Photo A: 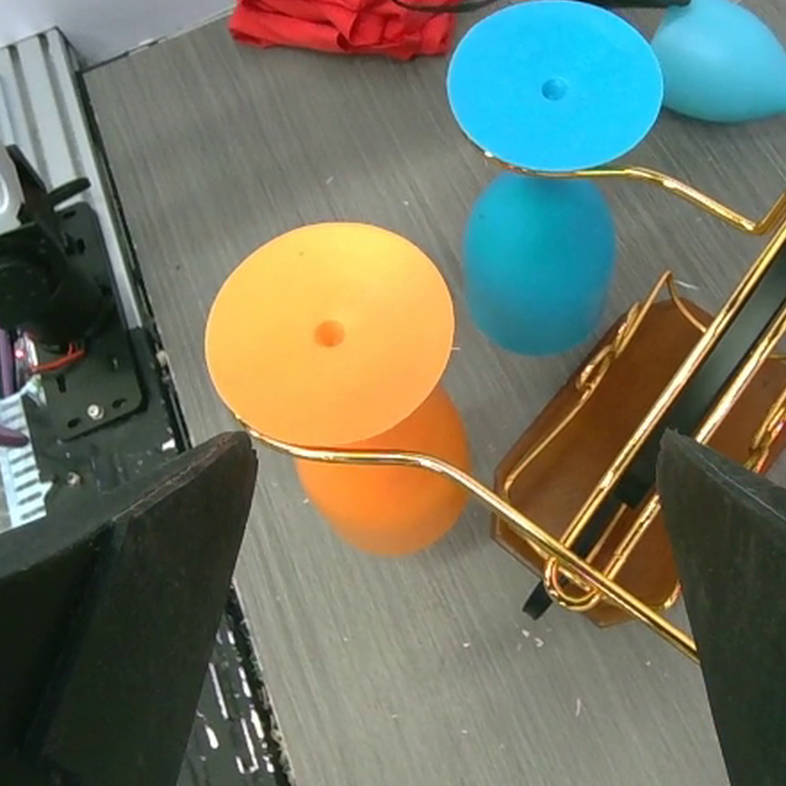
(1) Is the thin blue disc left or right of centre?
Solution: Right
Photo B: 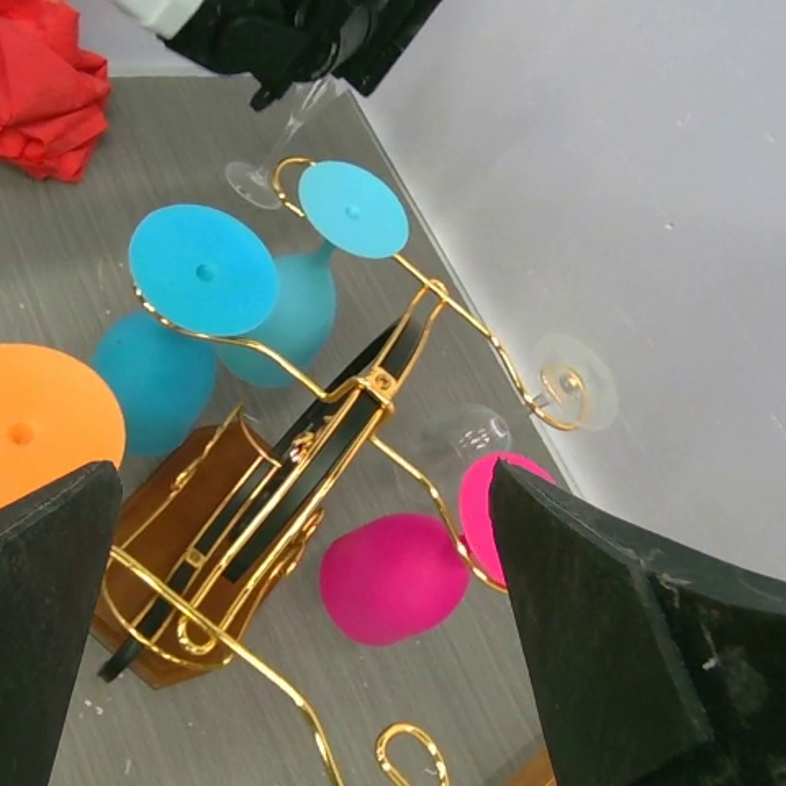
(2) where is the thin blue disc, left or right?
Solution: Left
